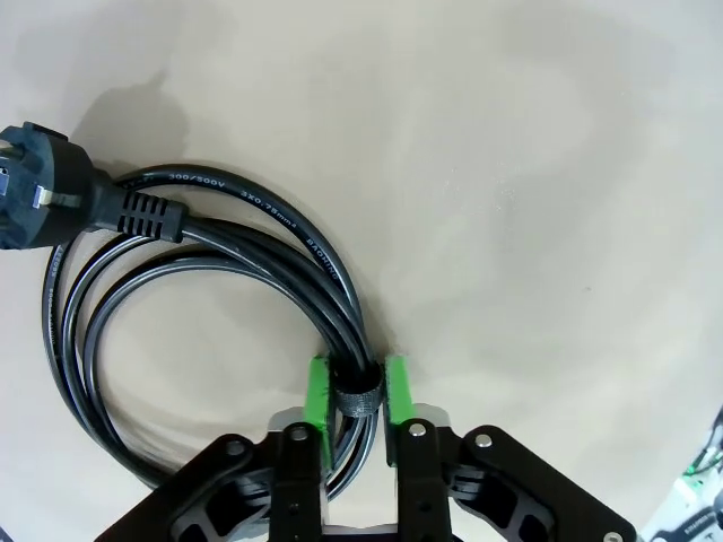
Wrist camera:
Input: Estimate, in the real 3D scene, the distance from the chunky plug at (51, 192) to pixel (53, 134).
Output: 20mm
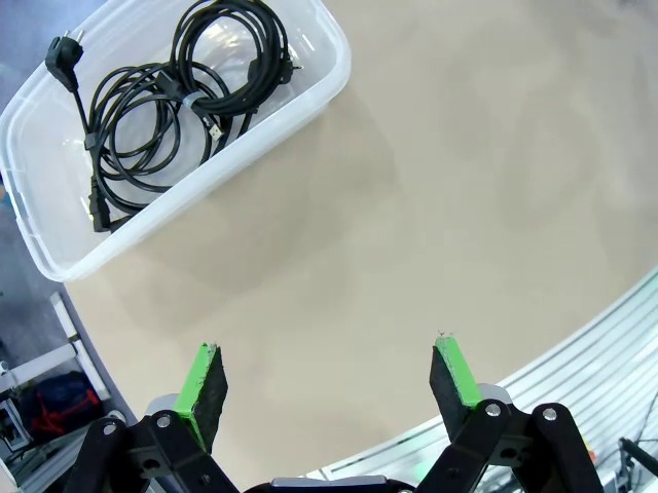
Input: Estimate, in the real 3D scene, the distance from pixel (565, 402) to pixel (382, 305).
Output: 443mm
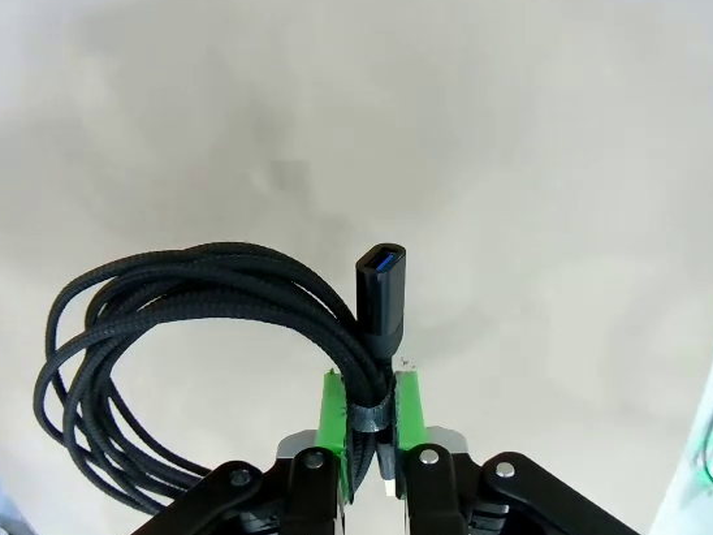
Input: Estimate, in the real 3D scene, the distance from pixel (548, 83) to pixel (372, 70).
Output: 80mm
